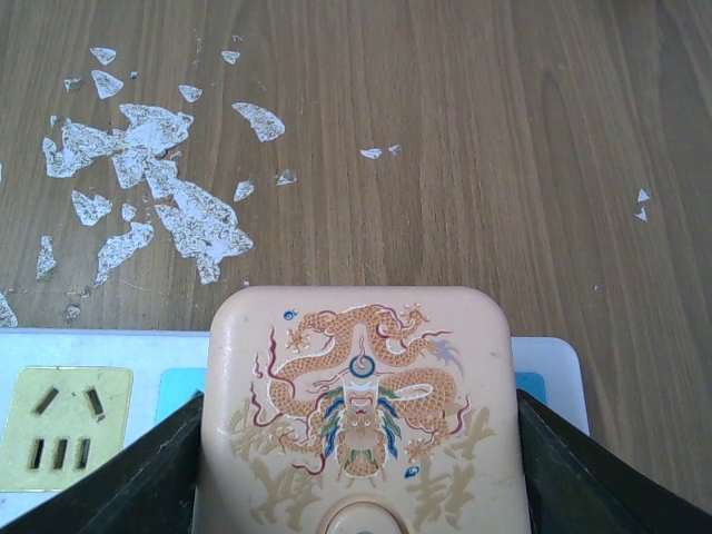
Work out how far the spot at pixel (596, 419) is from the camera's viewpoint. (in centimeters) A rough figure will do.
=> ~16 cm
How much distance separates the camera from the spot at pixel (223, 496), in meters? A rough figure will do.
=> ~0.07 m
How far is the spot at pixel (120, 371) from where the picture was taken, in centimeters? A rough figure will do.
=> ~13 cm
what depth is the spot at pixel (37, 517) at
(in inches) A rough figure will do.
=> ~2 in
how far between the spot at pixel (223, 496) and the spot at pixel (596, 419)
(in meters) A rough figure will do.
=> ~0.15 m
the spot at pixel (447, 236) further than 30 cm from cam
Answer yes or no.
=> No
